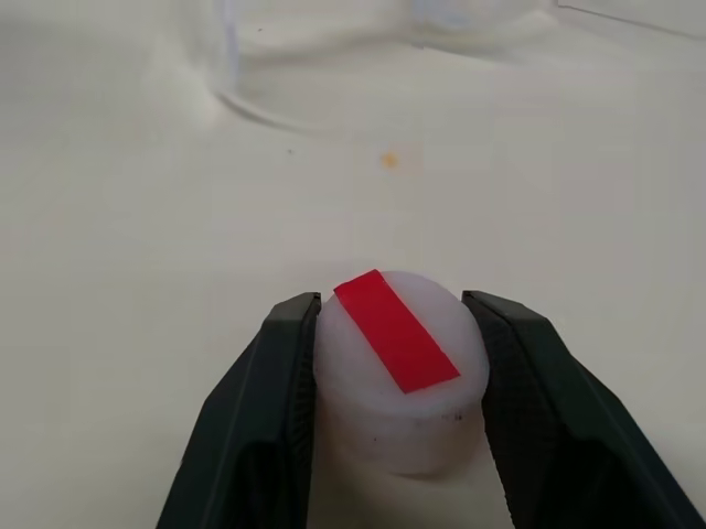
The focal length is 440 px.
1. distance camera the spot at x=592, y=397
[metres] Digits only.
0.06
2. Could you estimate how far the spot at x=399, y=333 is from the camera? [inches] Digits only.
3
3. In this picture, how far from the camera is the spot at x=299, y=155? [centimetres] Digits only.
16
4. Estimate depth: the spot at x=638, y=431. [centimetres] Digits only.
6
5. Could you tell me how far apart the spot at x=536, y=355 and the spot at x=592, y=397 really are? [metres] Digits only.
0.01
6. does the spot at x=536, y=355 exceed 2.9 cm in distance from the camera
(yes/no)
Yes.
